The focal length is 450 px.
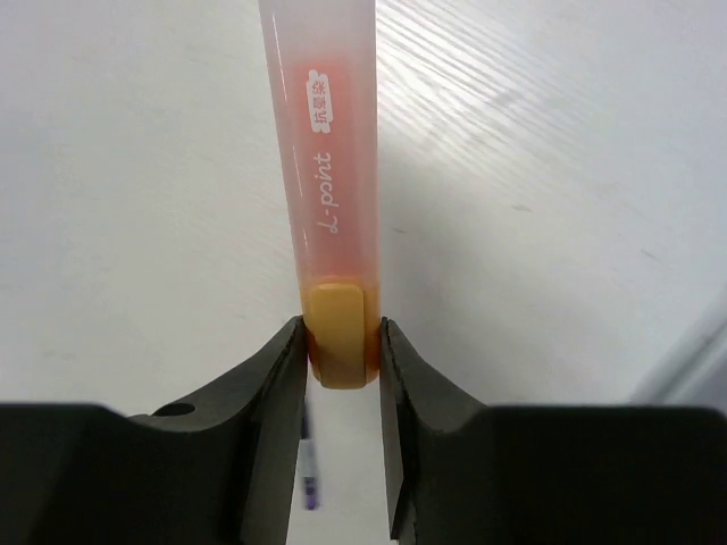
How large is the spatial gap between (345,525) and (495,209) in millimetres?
249

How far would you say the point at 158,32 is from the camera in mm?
257

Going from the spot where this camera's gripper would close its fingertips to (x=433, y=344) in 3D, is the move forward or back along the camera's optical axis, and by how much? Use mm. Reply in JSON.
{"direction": "forward", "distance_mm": 132}

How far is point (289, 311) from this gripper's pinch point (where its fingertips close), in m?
0.147

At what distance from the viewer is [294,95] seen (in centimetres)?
9.7

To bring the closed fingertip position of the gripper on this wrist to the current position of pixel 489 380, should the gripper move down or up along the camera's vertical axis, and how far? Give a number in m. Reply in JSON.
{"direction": "down", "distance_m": 0.048}

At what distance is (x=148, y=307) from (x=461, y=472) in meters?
0.305

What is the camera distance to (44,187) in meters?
0.292

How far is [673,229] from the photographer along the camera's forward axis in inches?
9.66

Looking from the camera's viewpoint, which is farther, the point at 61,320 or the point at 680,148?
the point at 61,320

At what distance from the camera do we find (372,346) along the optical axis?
135 mm

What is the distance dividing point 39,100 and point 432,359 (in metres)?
0.298

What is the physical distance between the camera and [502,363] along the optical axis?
0.279 m

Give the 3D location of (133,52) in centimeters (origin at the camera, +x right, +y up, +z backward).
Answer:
(-13.7, 13.5, -26.2)

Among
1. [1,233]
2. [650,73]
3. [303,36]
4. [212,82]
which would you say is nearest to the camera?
[303,36]

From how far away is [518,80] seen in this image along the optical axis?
23.7 centimetres

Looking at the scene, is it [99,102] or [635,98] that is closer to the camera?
[635,98]

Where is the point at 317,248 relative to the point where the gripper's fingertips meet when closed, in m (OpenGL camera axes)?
(-0.006, 0.025, 0.032)

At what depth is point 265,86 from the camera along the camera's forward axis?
256mm

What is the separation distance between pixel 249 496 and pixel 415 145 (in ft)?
0.722

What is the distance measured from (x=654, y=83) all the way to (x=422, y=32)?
124mm

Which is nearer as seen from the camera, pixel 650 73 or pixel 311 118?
pixel 311 118

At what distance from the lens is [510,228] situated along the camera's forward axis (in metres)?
0.257

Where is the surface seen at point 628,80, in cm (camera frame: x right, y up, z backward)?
(13.8, 10.4, -23.0)

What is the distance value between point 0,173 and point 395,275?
27.2 centimetres

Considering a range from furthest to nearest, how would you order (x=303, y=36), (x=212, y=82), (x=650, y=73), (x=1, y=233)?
(x=1, y=233) → (x=212, y=82) → (x=650, y=73) → (x=303, y=36)

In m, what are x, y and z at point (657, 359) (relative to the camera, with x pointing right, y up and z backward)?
(0.177, -0.048, -0.265)
